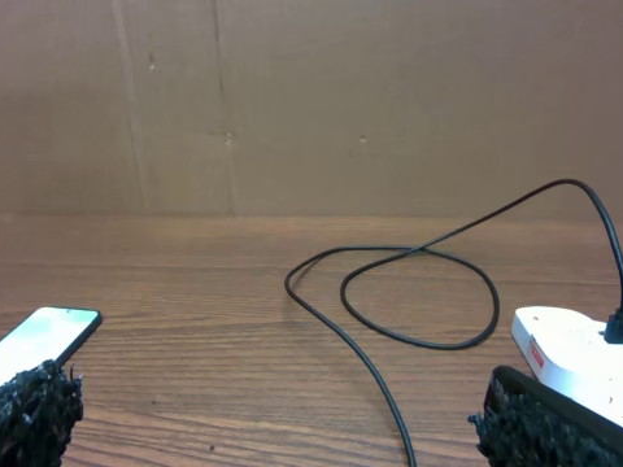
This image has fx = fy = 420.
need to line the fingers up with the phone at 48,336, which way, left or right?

left

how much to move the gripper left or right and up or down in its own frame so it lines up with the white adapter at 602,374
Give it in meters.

right: 0.204 meters; down: 0.123 meters

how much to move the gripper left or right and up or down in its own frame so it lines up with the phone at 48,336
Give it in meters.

left: 0.223 meters; down: 0.182 meters

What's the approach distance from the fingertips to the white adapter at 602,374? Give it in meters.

0.135 meters

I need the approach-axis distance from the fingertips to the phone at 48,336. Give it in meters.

0.244 meters

